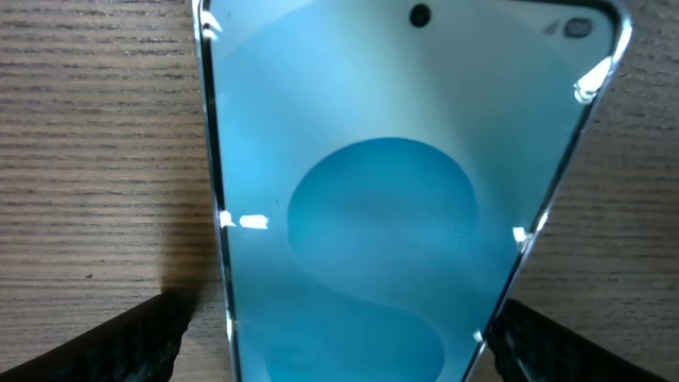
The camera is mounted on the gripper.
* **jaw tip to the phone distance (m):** 0.060
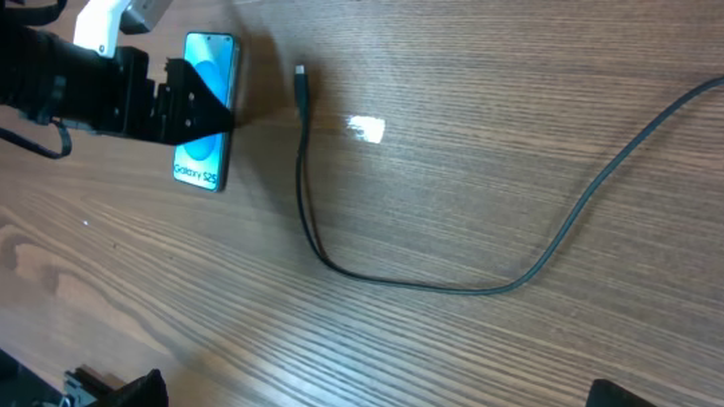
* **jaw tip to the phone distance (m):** 0.400
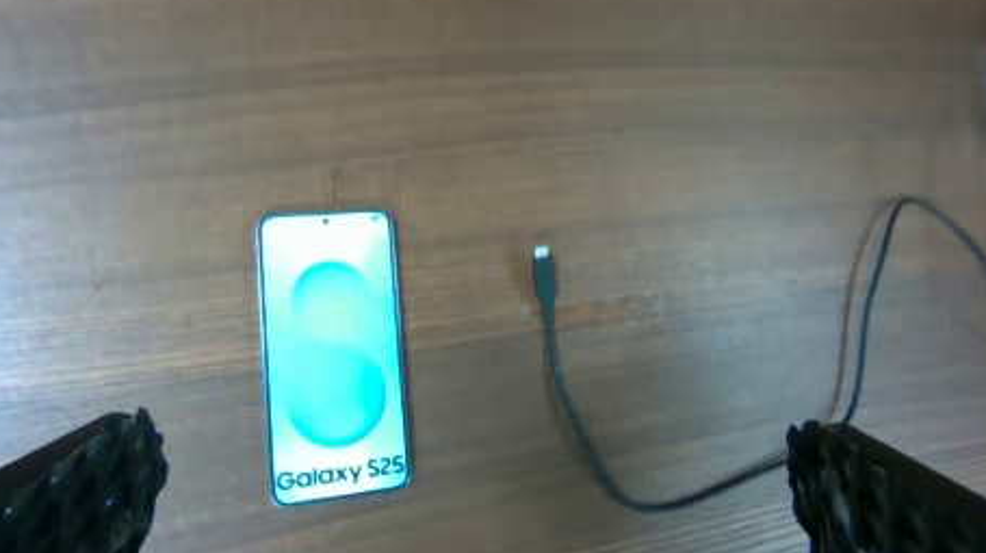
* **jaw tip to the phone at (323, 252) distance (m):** 0.282
